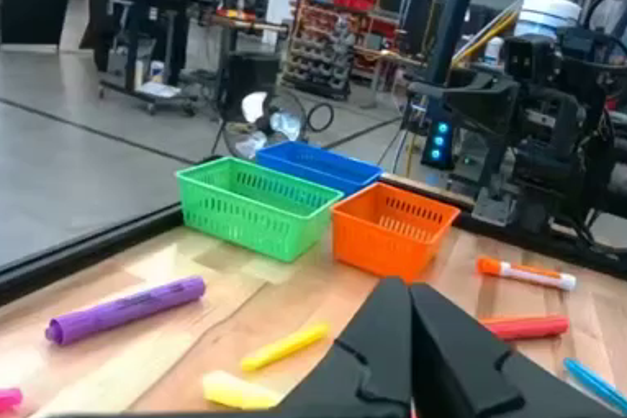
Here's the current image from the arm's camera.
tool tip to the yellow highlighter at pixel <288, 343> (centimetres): 22
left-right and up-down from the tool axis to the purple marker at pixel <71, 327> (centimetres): left 17, down 10
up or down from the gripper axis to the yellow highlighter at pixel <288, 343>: down
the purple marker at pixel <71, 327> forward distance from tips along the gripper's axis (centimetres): 15
